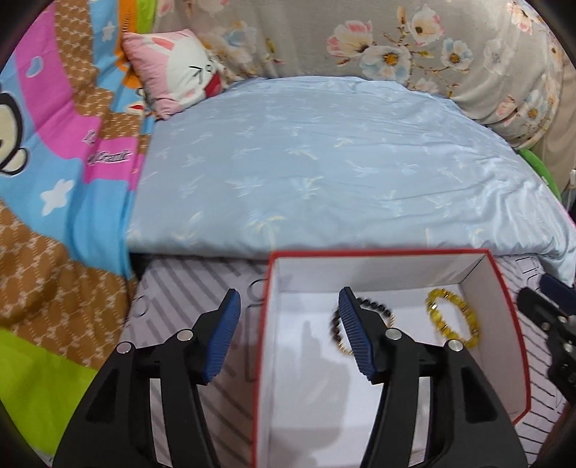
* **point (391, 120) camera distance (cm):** 47.3
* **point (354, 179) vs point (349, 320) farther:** point (354, 179)
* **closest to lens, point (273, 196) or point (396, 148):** point (273, 196)
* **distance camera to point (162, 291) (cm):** 21.3
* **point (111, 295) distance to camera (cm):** 20.0
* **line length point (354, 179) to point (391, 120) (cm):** 34.2
